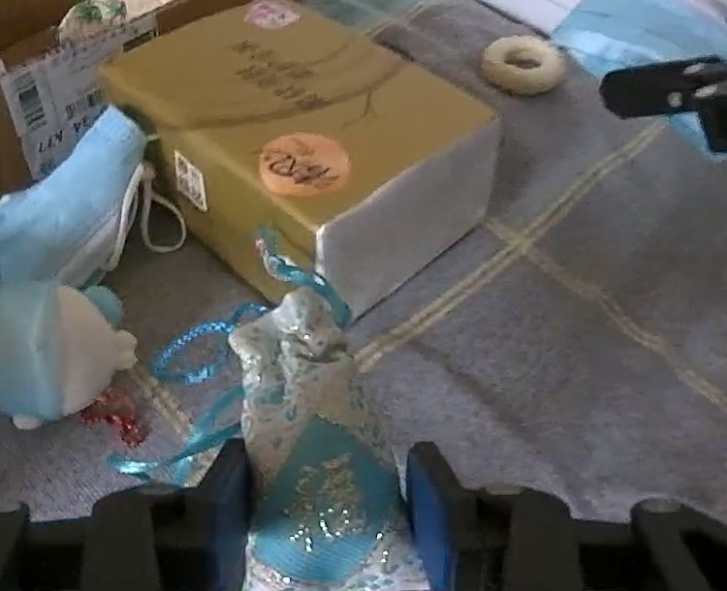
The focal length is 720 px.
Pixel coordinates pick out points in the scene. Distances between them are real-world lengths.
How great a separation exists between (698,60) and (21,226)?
0.243m

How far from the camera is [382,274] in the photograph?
260mm

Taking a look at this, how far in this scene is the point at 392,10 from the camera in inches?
16.08

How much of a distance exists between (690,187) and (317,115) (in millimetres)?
197

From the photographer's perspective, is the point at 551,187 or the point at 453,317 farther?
the point at 551,187

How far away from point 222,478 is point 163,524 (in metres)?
0.021

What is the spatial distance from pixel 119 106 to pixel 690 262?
25.0 centimetres

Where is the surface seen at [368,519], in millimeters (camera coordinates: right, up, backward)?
(1, -41, -129)

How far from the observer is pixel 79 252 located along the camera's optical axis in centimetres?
24.6

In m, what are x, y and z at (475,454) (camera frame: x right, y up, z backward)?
(0.037, -0.053, -0.233)

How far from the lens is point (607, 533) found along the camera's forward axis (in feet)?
0.299

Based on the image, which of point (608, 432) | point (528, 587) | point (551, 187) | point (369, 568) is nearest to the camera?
point (528, 587)

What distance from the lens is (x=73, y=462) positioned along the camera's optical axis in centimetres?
22.2

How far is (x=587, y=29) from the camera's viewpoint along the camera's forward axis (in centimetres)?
24.8

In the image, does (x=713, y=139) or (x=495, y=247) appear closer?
(x=713, y=139)

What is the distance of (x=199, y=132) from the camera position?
0.787ft

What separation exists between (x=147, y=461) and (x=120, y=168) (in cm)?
10.5

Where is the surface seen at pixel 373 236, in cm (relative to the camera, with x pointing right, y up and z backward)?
(0.3, 1.9, -23.8)

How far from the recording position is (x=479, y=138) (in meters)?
0.256

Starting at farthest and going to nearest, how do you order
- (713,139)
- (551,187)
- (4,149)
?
1. (551,187)
2. (4,149)
3. (713,139)

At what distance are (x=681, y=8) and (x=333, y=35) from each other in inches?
5.59

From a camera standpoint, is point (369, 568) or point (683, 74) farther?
point (683, 74)

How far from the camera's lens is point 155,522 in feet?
0.307
